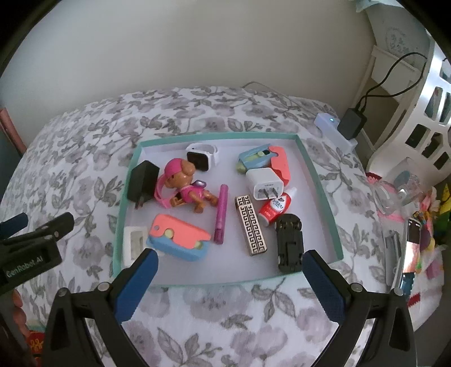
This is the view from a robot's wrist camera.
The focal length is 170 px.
**Give the position of the black adapter in the camera frame (x right, y down, z forward), in cm.**
(25.7, -15.9, 26.4)

**xyz of the glue bottle relative to the camera, in cm, axes x right, y down, z forward.**
(5.8, 1.2, 22.0)

